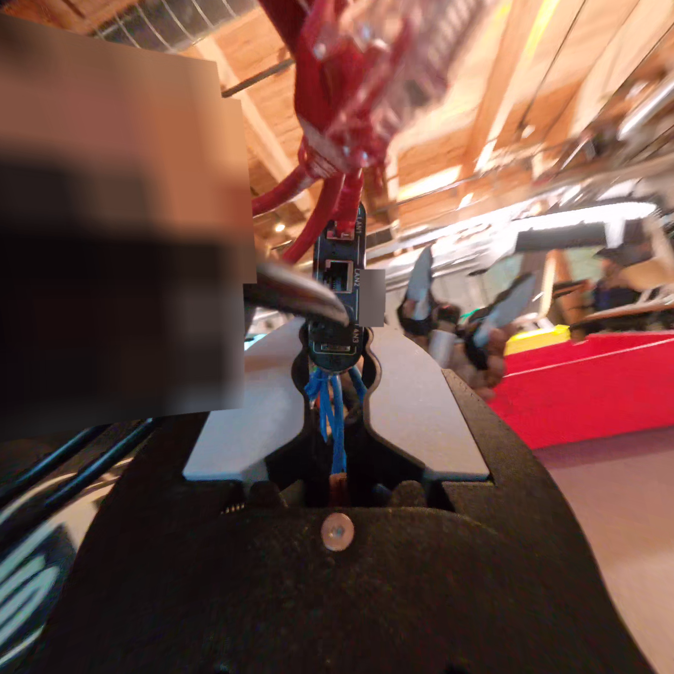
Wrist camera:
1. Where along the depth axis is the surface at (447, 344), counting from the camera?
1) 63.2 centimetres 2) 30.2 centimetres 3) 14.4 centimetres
2
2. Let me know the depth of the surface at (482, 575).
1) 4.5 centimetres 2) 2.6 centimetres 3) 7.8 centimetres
1
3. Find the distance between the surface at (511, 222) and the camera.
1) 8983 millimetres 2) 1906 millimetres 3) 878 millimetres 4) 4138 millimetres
3
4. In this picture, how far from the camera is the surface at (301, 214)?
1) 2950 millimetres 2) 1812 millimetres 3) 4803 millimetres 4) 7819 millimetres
3
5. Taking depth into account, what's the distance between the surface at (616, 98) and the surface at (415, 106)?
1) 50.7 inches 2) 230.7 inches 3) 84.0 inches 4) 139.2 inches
2
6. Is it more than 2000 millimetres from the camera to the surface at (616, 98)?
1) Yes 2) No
1
